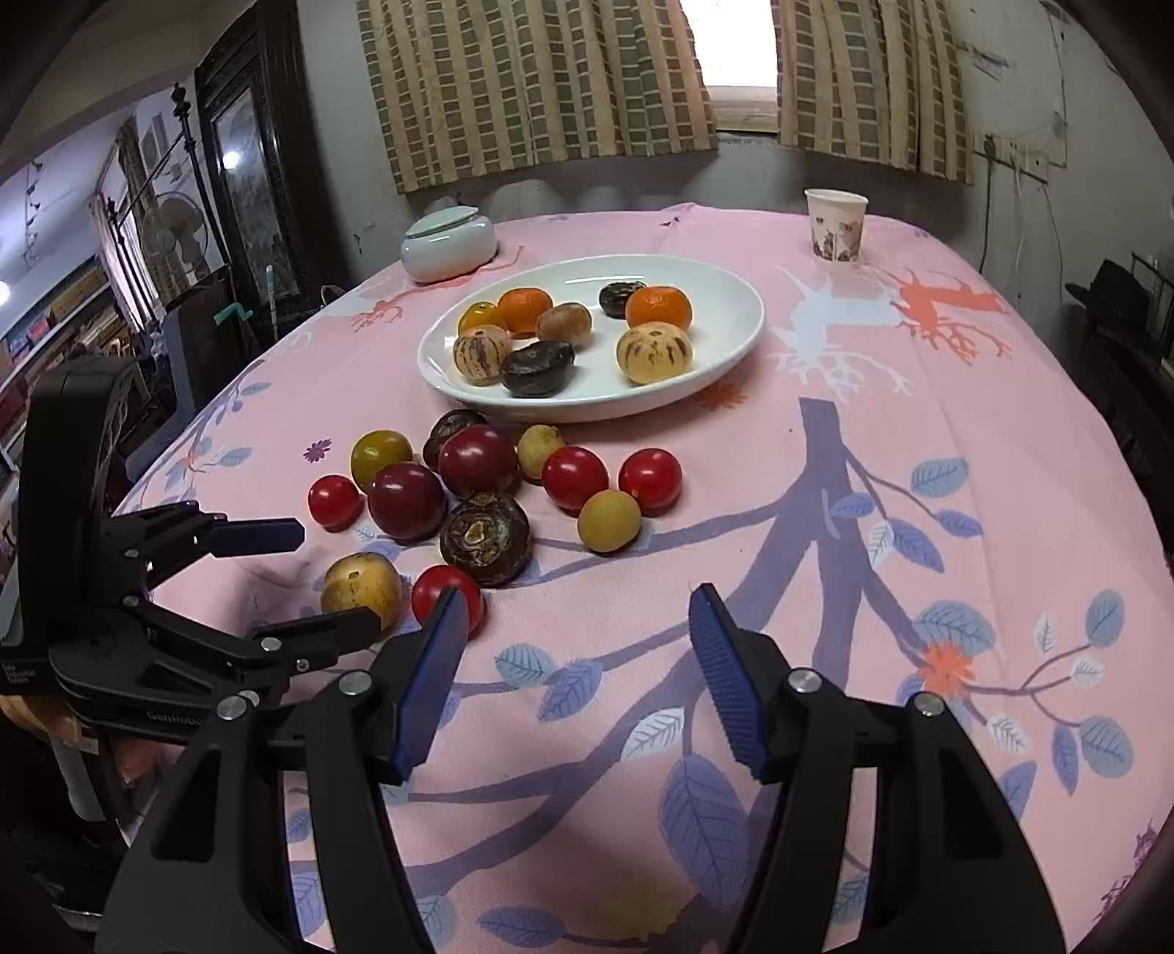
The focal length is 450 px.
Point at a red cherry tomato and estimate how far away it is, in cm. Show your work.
Location: (650, 475)
Edges: (630, 456), (674, 501)
Size in the image = sqrt((674 - 630)^2 + (501 - 456)^2) = 63 px
Actual size: about 2.9 cm
Depth = focal length * actual size / size in the image = 450 * 2.9 / 63 = 20.7 cm
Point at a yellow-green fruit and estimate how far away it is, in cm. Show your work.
Location: (609, 518)
Edges: (580, 539), (636, 502)
Size in the image = sqrt((636 - 580)^2 + (539 - 502)^2) = 67 px
Actual size: about 2.9 cm
Depth = focal length * actual size / size in the image = 450 * 2.9 / 67 = 19.5 cm
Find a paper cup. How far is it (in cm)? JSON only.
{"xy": [837, 213], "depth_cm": 35.1}
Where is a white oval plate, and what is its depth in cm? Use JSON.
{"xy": [727, 326], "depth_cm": 30.7}
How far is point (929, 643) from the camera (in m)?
0.131
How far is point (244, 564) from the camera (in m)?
0.226
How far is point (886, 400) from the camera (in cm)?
23.5
